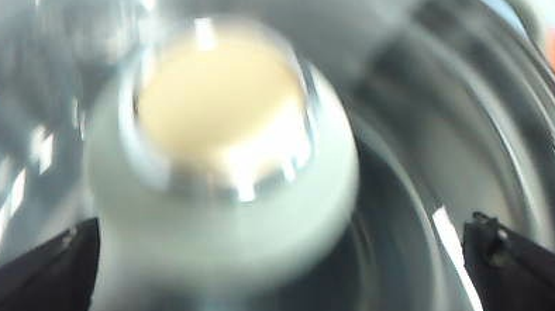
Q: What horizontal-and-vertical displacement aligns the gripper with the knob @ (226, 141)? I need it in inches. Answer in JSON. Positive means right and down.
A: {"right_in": -0.5, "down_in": -0.6}
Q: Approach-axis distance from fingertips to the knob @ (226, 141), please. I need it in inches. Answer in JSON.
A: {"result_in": 0.6}
